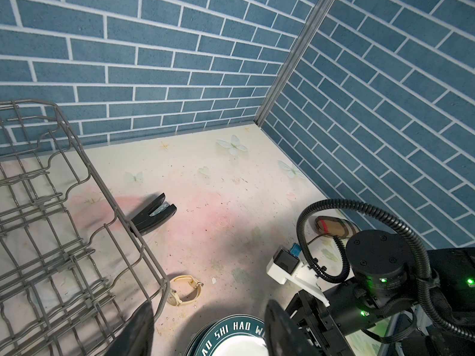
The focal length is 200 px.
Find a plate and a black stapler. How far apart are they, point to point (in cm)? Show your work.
Plate: pixel (234, 337), depth: about 32.4 cm
Black stapler: pixel (148, 220), depth: about 39.8 cm
Difference in the image plane: about 23.1 cm
Depth difference = 39.8 - 32.4 = 7.4 cm
Straight-line distance = sqrt(difference in the image plane^2 + depth difference^2) = sqrt(23.1^2 + 7.4^2) = 24.3 cm
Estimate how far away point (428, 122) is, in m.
0.542
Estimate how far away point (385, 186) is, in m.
0.644
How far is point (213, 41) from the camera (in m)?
0.523
